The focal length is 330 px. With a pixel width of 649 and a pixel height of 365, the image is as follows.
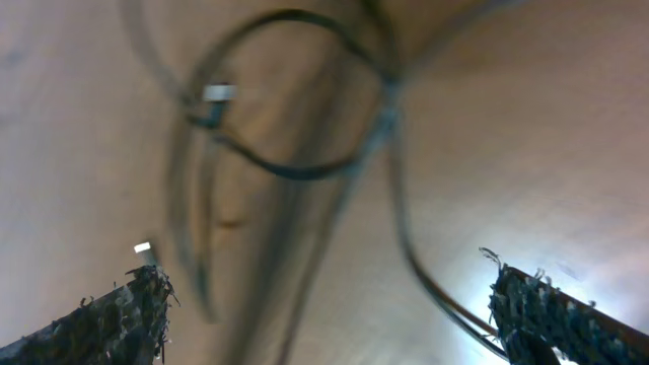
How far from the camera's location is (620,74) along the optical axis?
0.15m

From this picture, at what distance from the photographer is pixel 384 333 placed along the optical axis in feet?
0.73

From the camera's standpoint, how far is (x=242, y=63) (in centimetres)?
21.5

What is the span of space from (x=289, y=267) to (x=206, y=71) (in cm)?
15.0

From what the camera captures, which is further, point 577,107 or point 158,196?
point 158,196

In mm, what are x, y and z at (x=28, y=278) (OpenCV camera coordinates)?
(-339, 113, 377)

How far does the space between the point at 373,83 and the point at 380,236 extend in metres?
0.09

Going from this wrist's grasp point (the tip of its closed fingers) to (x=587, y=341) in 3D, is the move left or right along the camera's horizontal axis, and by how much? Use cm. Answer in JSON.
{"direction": "right", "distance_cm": 5.1}

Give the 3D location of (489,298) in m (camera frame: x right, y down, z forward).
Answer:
(0.098, 0.069, 0.192)

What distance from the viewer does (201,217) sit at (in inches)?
10.21

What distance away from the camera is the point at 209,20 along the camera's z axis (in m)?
0.22

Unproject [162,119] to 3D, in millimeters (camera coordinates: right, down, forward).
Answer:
(-122, -47, 251)

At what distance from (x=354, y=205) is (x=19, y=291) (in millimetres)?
441

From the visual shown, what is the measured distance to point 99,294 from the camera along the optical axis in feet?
1.10

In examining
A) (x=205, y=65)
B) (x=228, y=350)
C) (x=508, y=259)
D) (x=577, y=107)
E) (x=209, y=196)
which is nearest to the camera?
(x=577, y=107)

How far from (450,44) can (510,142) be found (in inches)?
2.35

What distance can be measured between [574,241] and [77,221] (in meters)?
0.40

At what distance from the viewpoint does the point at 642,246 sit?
159mm

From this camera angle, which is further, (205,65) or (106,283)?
(106,283)

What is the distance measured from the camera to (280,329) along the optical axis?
256 mm

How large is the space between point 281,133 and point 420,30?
0.335 ft

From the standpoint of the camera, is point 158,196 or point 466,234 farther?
point 158,196

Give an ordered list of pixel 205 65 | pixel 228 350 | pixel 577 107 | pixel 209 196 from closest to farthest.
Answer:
pixel 577 107 → pixel 205 65 → pixel 209 196 → pixel 228 350

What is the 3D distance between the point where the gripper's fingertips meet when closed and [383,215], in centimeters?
11.7

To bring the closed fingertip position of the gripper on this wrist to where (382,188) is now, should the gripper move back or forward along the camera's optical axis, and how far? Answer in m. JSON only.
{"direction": "forward", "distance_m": 0.106}

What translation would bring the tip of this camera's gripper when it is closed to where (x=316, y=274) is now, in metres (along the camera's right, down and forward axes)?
(-0.003, 0.031, 0.137)

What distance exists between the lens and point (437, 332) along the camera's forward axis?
0.683ft
